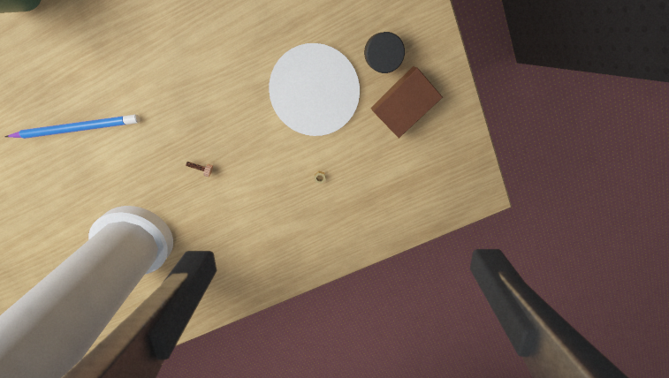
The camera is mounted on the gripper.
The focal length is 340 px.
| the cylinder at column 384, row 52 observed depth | 328 millimetres |
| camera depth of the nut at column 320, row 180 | 404 millimetres |
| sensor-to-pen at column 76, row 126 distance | 366 millimetres |
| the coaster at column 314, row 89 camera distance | 360 millimetres |
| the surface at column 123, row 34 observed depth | 338 millimetres |
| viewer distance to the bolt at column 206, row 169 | 385 millimetres |
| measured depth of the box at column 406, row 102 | 350 millimetres |
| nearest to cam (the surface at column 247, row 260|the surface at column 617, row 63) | the surface at column 247, row 260 |
